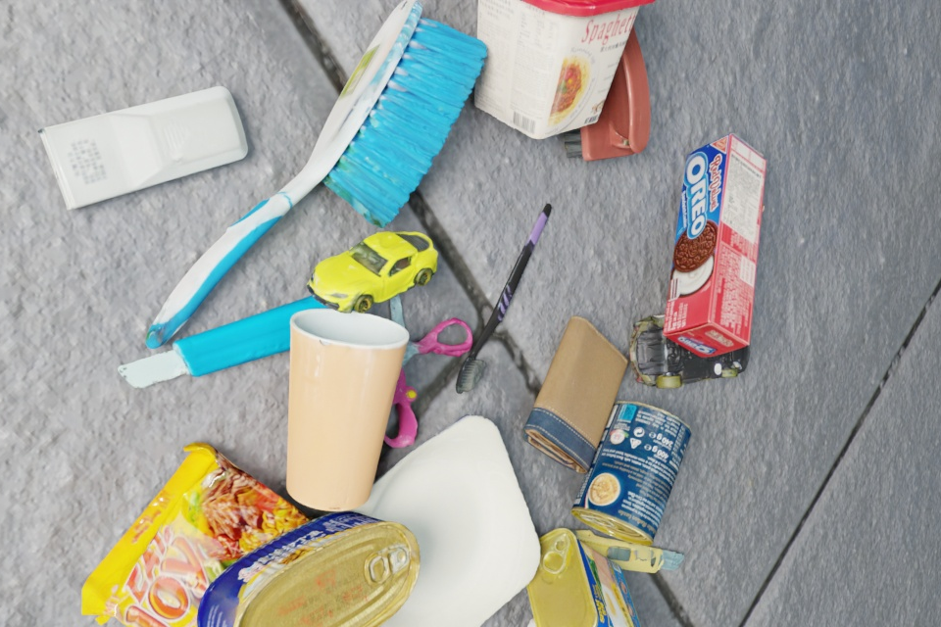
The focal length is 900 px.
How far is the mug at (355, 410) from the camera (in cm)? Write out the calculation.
Edge pixels: (351, 312), (342, 511)
Physical size across the view ≈ 13.4 cm
Apparent size = √((351 − 342)² + (511 − 312)²) = 199 px
Depth = focal length × physical size / apparent size = 900 × 13.4 / 199 = 60.6 cm
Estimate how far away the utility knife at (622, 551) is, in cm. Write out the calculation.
Edge pixels: (575, 533), (683, 559)
Physical size across the view ≈ 10.7 cm
Apparent size = √((683 − 575)² + (559 − 533)²) = 111 px
Depth = focal length × physical size / apparent size = 900 × 10.7 / 111 = 86.8 cm
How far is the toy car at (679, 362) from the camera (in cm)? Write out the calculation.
Edge pixels: (632, 329), (743, 371)
Physical size across the view ≈ 11.5 cm
Apparent size = √((743 − 632)² + (371 − 329)²) = 119 px
Depth = focal length × physical size / apparent size = 900 × 11.5 / 119 = 87.0 cm
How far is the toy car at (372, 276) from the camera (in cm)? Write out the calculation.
Edge pixels: (315, 297), (432, 243)
Physical size across the view ≈ 9.1 cm
Apparent size = √((432 − 315)² + (297 − 243)²) = 129 px
Depth = focal length × physical size / apparent size = 900 × 9.1 / 129 = 63.5 cm
